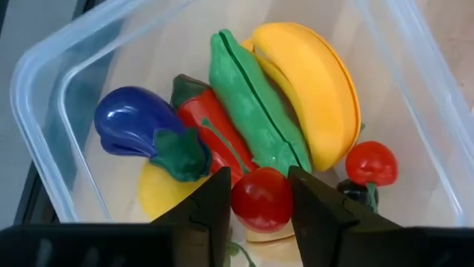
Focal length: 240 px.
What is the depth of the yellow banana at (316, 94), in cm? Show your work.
Physical size ≈ 7.9 cm
Edge pixels: (274, 23), (349, 149)
Apparent size = √((349 - 274)² + (149 - 23)²) = 147 px
Distance from the camera = focal length · physical size / apparent size = 240 · 7.9 / 147 = 12.9 cm
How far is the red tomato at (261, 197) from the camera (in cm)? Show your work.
Physical size ≈ 2.2 cm
Edge pixels: (243, 177), (284, 224)
Apparent size = √((284 - 243)² + (224 - 177)²) = 62 px
Distance from the camera = focal length · physical size / apparent size = 240 · 2.2 / 62 = 8.5 cm
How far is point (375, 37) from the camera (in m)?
0.149
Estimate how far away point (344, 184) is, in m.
0.131
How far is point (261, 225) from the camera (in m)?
0.084
